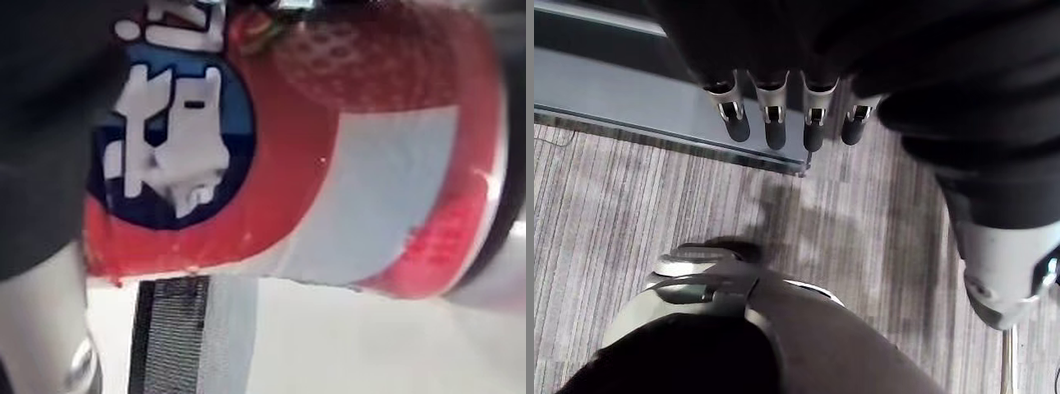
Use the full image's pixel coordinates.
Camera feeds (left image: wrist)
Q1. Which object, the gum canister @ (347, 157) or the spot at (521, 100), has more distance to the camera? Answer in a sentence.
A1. Between the gum canister @ (347, 157) and the spot at (521, 100), the more distant from the lens is the spot at (521, 100).

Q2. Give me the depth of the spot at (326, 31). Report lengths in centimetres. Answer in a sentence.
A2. The spot at (326, 31) sits 10.1 centimetres from the camera.

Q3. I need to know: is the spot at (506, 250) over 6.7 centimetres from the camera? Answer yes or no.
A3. yes

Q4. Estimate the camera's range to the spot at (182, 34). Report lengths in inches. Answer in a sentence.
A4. From the viewpoint of this photo, the spot at (182, 34) is 3.6 inches away.

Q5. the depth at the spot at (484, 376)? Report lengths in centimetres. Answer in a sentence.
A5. The spot at (484, 376) sits 14.6 centimetres from the camera.

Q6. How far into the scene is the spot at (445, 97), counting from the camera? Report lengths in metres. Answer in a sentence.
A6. Looking through the camera, the spot at (445, 97) is about 0.104 metres away.

